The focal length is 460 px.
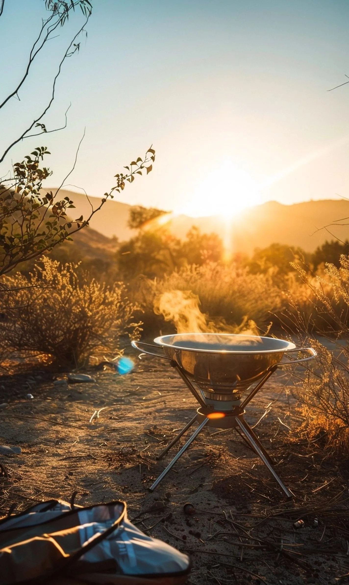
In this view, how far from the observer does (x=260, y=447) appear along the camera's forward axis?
3045mm

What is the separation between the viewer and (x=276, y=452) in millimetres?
3490

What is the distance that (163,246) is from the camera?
2436 centimetres

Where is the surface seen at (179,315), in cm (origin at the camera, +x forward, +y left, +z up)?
(578, -6, -29)

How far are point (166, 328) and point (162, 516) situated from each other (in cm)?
660

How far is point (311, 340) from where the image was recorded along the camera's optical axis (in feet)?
11.9

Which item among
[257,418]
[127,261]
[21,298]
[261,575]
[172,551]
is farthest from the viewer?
[127,261]

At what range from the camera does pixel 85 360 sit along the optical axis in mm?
6750

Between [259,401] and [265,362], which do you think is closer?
[265,362]

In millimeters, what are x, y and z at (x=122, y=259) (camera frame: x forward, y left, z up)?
(24266, 2704, 1709)

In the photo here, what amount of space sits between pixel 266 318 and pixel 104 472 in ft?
23.3

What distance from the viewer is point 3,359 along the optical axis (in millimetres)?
5906

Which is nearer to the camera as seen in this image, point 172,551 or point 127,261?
point 172,551

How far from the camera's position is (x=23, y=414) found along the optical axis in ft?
14.8

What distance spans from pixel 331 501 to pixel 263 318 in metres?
6.94

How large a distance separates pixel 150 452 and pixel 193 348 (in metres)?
1.07

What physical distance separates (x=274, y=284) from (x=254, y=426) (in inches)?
358

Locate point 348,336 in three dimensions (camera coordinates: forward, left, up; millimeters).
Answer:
(4445, -1670, -421)

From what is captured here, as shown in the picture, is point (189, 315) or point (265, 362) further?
point (189, 315)

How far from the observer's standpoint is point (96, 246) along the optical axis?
5181 cm

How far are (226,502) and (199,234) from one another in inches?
925

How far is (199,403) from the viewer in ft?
9.86

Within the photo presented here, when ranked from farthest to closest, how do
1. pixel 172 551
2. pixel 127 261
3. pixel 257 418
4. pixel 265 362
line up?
pixel 127 261
pixel 257 418
pixel 265 362
pixel 172 551
